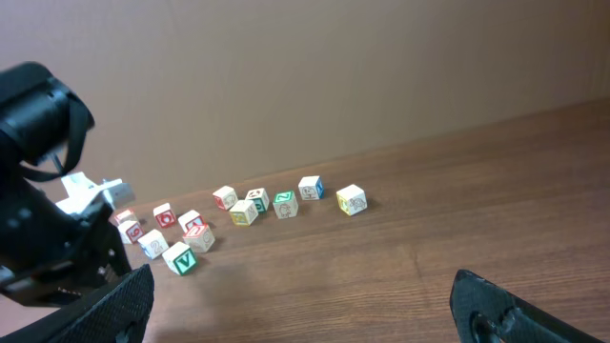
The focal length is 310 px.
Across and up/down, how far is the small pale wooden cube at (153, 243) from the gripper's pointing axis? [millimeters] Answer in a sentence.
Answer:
Go 231 millimeters to the left and 228 millimeters down.
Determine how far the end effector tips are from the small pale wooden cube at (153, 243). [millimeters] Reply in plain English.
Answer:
Distance from the fingertips to the small pale wooden cube at (153, 243): 450 millimeters.
